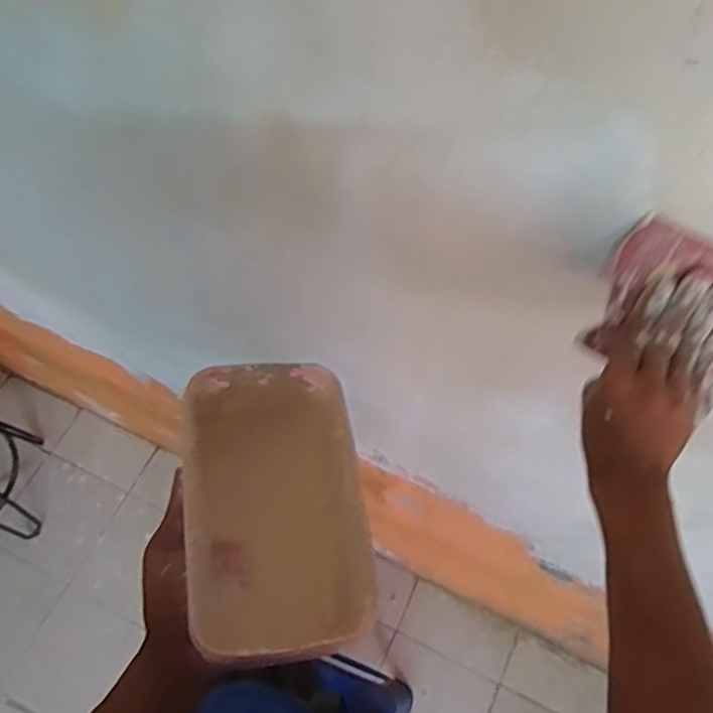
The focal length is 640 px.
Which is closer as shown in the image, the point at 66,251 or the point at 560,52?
the point at 560,52

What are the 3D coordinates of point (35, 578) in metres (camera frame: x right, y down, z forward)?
(-0.915, 0.633, 1.840)

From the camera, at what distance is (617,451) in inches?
16.89

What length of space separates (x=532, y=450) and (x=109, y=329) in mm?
1163

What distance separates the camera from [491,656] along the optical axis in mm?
1706

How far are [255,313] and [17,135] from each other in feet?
2.445

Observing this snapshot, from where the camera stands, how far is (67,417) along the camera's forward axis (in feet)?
6.609

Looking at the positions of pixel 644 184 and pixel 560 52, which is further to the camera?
pixel 644 184

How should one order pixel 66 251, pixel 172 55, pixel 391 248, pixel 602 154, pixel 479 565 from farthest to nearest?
pixel 479 565 > pixel 66 251 > pixel 172 55 > pixel 391 248 > pixel 602 154

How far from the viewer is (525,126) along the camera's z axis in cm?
40.9

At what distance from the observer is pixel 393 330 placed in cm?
72.6

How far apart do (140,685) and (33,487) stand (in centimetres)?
175.5

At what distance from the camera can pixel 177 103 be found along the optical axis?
1276 millimetres

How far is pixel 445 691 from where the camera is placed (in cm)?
169.4

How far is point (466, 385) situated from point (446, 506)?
963mm

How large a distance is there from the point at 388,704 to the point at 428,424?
67.6 cm

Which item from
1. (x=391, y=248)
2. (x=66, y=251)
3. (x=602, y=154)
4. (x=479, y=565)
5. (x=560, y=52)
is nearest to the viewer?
(x=560, y=52)

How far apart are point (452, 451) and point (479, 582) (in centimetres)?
91.5

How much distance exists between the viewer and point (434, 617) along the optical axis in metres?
1.772

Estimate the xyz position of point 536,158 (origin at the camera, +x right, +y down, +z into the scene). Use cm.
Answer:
(12.0, -13.2, 42.9)

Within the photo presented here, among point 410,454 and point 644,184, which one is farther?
point 410,454

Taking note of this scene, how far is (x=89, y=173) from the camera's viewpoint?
134.6 centimetres

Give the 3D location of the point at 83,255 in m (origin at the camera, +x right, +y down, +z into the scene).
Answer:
(-0.636, -0.235, 1.500)
